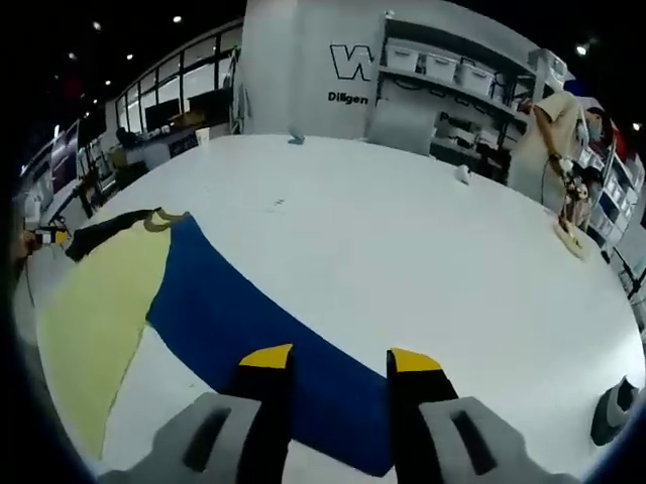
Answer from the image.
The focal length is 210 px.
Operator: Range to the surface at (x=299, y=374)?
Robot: Approximately 128 mm.
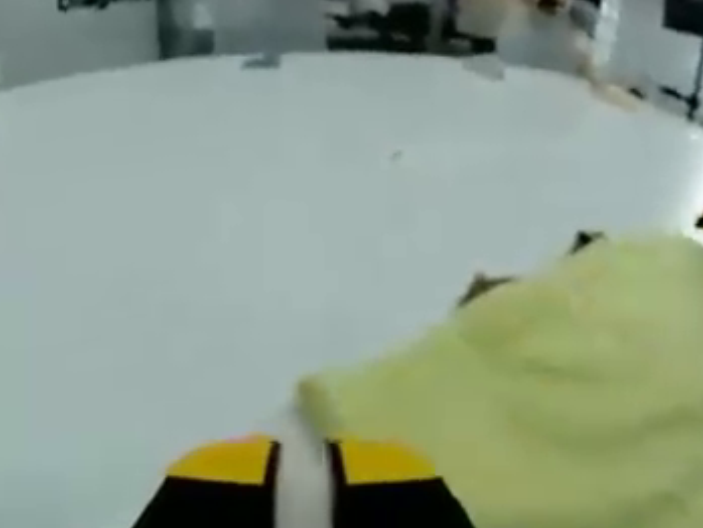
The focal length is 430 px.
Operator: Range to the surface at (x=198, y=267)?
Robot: Approximately 219 mm.
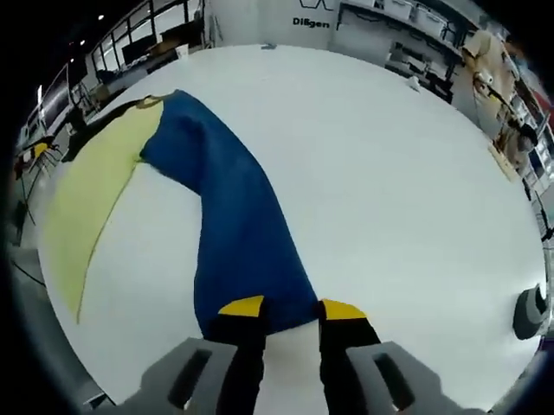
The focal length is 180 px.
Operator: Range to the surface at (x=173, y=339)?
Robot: Approximately 113 mm.
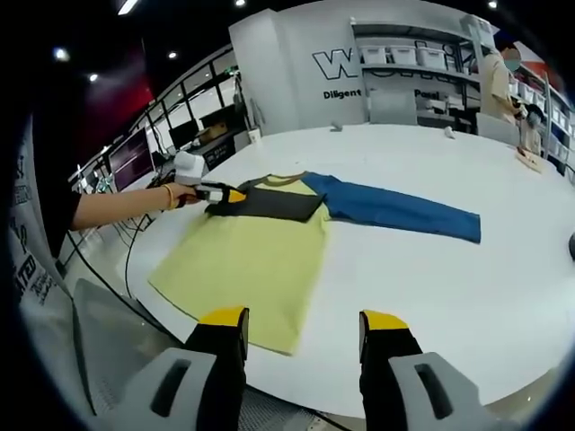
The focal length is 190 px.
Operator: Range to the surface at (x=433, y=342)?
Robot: Approximately 142 mm.
